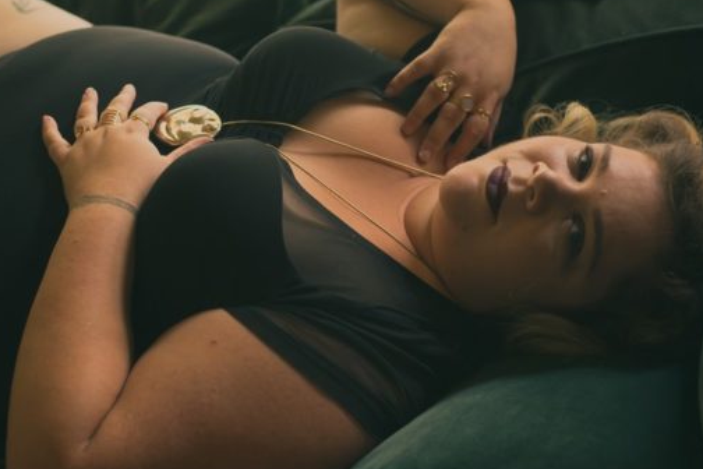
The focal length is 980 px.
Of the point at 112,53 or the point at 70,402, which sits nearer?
the point at 70,402

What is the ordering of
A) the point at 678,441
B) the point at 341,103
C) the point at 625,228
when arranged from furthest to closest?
the point at 341,103 → the point at 625,228 → the point at 678,441

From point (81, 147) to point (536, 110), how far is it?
2.12ft

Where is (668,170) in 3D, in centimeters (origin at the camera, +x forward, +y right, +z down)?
(121, 39, -8)

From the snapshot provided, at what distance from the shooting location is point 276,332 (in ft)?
3.34

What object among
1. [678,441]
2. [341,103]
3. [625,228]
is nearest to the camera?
[678,441]

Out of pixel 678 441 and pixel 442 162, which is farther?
pixel 442 162

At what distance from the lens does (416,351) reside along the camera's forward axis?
1.11 metres

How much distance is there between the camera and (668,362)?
3.58 feet

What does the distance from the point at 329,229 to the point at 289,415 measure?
0.26m

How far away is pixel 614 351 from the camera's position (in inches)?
46.2

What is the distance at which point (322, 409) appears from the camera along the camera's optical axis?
3.28 ft

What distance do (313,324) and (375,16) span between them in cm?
71

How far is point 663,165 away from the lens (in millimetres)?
1226

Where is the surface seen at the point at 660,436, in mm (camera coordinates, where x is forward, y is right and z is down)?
(931, 291, 190)

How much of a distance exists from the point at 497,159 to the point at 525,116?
23cm

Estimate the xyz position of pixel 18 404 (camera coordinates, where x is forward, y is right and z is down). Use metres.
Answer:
(1.02, -0.35, 0.18)

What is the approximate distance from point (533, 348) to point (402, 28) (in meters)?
0.61

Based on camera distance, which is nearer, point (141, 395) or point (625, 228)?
point (141, 395)

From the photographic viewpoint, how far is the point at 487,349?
48.5 inches

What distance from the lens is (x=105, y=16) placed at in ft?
6.25

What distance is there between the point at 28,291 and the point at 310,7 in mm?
826

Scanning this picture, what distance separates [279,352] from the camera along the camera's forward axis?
1.00 metres
